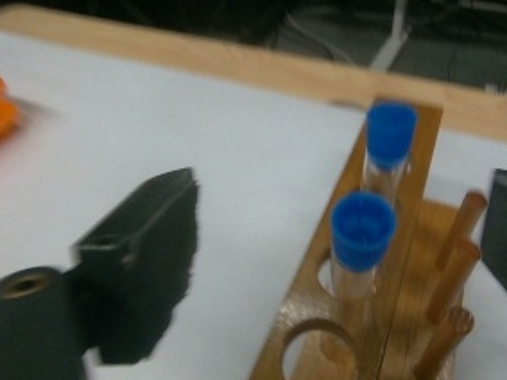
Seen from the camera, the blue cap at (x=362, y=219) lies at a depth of 10.0 cm.
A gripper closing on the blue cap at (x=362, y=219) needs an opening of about 1.5 cm.
